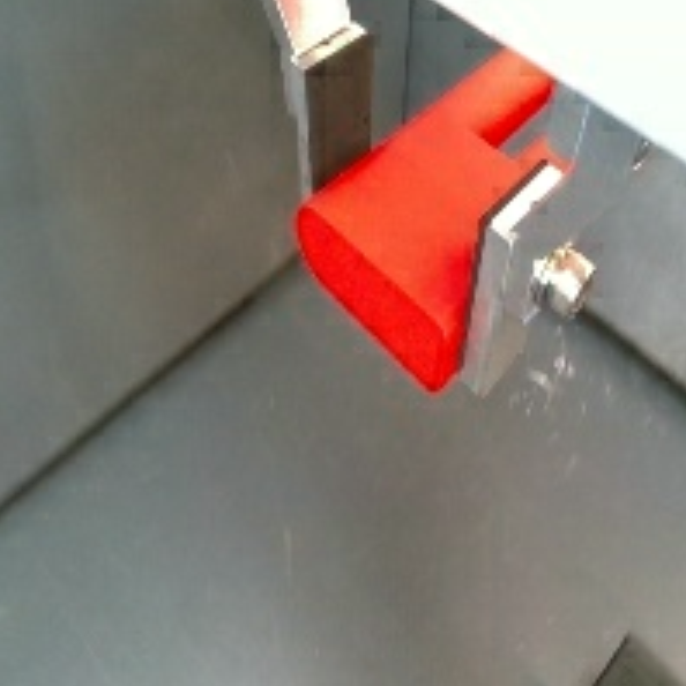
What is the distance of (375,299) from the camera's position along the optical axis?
14.0 cm

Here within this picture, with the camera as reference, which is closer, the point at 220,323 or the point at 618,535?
the point at 618,535

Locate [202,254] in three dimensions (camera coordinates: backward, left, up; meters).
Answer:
(-0.271, 0.068, 0.032)

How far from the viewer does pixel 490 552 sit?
226 mm

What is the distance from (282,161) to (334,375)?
9.2 centimetres

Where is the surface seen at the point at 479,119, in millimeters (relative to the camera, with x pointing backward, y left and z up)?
(-174, -44, 53)

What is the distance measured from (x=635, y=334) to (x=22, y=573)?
0.958ft

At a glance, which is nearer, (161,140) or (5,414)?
(5,414)

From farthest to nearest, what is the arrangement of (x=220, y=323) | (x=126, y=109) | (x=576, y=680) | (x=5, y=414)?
(x=220, y=323) → (x=126, y=109) → (x=5, y=414) → (x=576, y=680)

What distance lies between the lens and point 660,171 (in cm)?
26.7

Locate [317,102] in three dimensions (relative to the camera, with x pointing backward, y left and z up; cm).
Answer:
(-14.3, 0.7, 4.6)

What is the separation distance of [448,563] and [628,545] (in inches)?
3.20

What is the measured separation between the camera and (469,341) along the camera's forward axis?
0.126m

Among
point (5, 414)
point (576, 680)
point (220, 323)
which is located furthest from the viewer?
point (220, 323)

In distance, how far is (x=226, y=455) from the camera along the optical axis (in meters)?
0.248

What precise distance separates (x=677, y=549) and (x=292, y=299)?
0.205 m

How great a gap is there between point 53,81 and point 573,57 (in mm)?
229

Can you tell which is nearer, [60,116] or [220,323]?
[60,116]

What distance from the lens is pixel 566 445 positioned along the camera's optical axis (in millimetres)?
252

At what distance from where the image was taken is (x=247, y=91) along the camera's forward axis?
0.283 m

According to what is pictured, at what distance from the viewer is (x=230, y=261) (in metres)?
0.279

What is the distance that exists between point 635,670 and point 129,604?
0.616 feet

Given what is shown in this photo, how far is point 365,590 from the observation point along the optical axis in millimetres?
218
